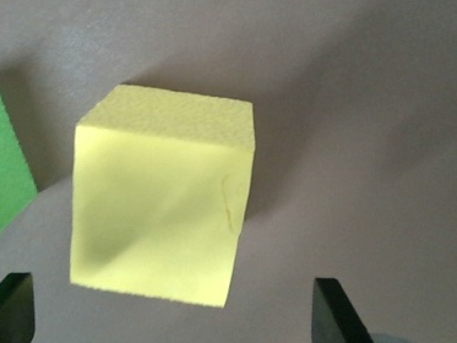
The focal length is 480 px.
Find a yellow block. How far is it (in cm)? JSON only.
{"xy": [163, 158], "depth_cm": 15.8}
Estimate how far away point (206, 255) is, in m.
0.168
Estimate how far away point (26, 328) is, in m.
0.145
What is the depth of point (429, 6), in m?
0.195
